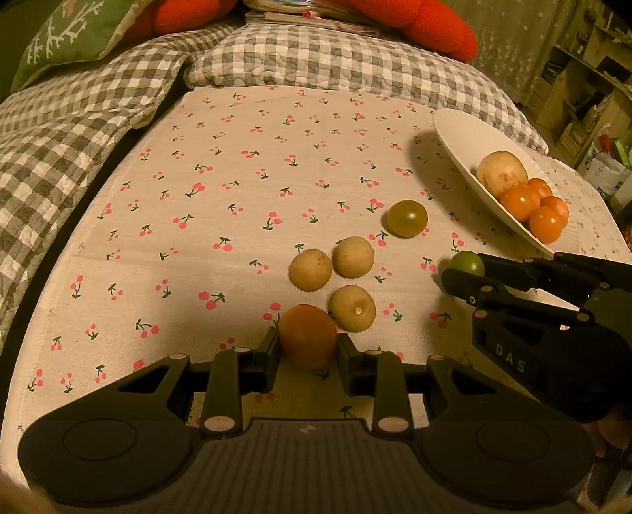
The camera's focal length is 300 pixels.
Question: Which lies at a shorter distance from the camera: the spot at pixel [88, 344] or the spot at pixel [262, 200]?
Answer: The spot at pixel [88, 344].

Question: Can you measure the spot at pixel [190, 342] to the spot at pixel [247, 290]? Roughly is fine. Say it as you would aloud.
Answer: Five centimetres.

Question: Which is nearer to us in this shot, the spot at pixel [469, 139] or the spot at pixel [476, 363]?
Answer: The spot at pixel [476, 363].

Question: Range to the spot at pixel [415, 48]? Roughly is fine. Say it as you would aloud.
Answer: Thirty-seven centimetres.

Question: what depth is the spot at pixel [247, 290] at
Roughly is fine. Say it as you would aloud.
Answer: Eighteen centimetres.

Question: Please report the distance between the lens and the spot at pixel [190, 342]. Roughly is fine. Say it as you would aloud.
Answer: Sixteen centimetres.

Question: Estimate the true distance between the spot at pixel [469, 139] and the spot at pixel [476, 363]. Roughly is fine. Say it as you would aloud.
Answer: Twenty-five centimetres.

